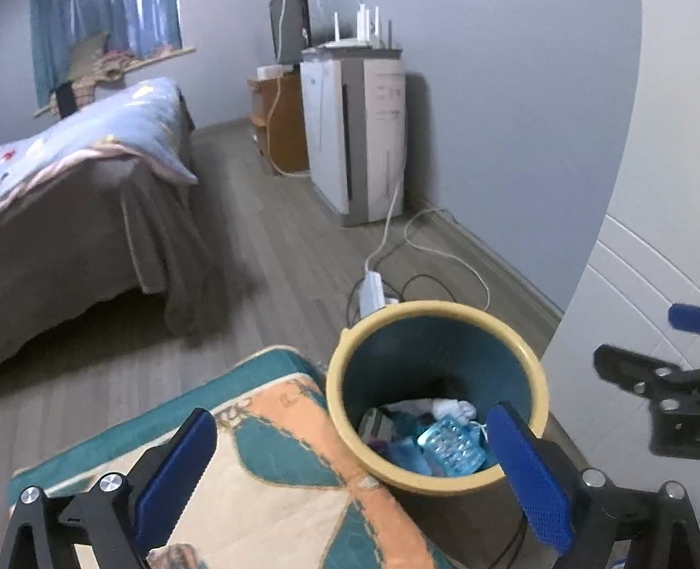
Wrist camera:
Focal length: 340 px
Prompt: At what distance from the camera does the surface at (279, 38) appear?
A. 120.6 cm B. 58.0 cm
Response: A. 120.6 cm

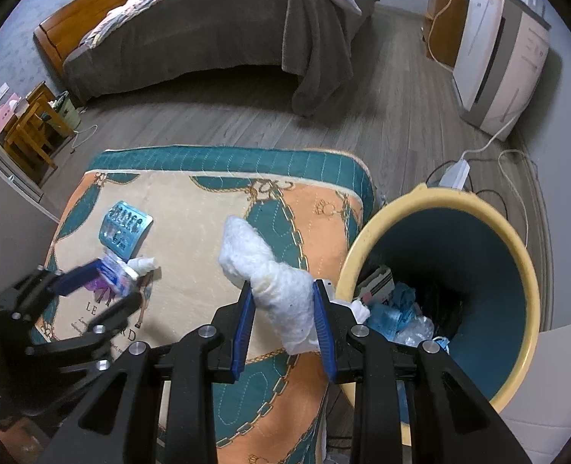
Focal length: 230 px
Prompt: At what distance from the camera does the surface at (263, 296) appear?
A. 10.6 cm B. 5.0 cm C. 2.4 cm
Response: A. 10.6 cm

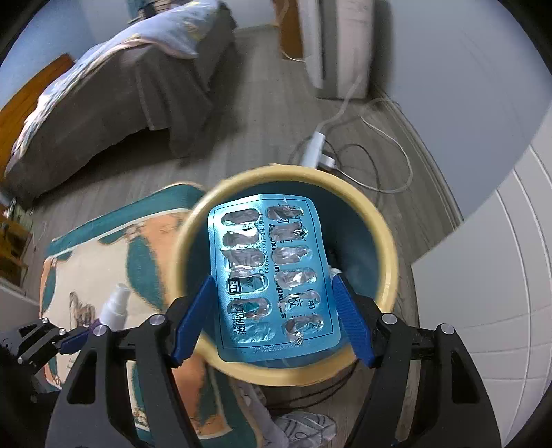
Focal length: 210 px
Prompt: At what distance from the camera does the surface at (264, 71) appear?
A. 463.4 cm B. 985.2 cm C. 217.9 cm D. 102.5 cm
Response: D. 102.5 cm

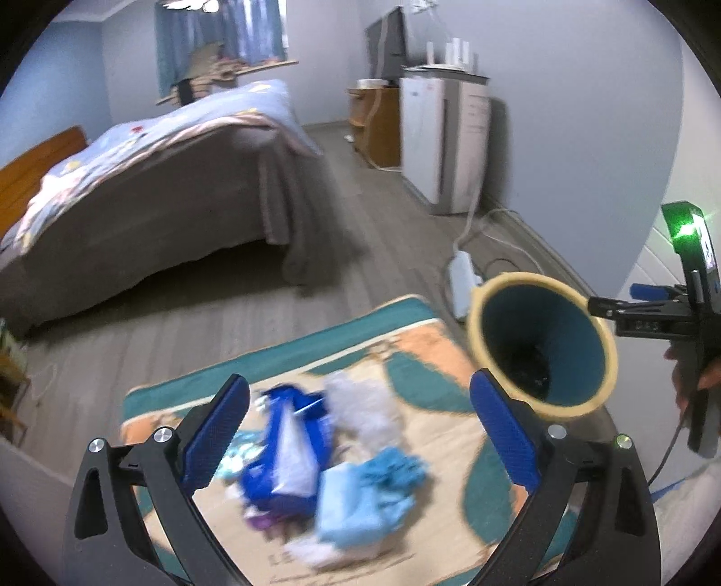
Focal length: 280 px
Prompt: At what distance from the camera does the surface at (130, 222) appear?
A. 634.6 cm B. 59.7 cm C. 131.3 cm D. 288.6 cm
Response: B. 59.7 cm

